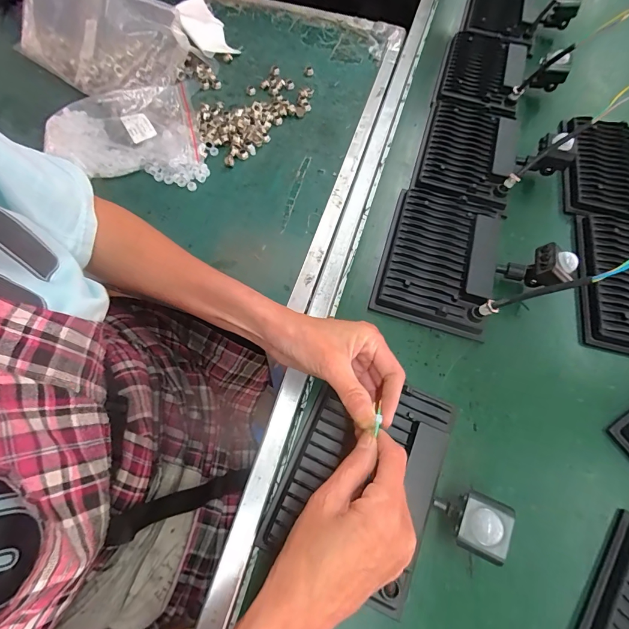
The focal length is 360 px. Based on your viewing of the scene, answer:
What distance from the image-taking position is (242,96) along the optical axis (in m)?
0.537

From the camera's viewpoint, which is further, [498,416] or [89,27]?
[89,27]

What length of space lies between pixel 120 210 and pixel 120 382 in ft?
0.519

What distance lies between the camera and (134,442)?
1.031 ft

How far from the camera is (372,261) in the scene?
439 mm

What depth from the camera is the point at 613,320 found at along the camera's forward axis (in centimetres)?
39.3

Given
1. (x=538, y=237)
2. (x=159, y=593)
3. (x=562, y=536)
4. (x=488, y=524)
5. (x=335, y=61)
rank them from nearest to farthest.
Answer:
1. (x=488, y=524)
2. (x=562, y=536)
3. (x=159, y=593)
4. (x=538, y=237)
5. (x=335, y=61)

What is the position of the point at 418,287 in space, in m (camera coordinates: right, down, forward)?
(0.115, -0.030, 0.400)

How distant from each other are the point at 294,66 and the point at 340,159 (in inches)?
8.16

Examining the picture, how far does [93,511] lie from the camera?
0.215 m

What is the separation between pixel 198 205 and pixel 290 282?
0.159 metres

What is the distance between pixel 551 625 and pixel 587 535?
80 mm

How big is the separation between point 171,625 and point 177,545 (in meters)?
0.096

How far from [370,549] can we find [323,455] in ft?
0.395

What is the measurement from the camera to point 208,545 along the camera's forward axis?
0.415 meters

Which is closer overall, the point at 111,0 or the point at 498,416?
the point at 498,416

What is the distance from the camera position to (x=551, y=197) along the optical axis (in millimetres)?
483

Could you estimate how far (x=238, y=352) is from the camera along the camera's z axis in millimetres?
530

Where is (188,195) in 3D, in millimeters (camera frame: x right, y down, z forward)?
(-158, -150, 455)

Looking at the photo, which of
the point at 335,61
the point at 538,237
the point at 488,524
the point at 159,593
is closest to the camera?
the point at 488,524

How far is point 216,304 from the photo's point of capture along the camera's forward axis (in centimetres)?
31.5

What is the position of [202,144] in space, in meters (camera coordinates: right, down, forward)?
(-0.146, -0.222, 0.474)
